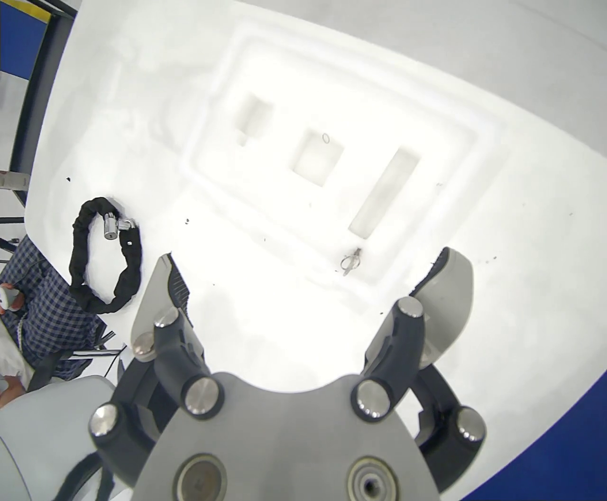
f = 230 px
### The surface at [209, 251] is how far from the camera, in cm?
34.3 cm.

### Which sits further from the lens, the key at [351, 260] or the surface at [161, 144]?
The surface at [161, 144].

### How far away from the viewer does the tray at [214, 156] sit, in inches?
11.1 in.

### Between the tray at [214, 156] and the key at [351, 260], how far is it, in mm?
209 mm.

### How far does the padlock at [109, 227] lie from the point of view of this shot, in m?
0.358 m.

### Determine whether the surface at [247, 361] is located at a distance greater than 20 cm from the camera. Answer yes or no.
Yes.

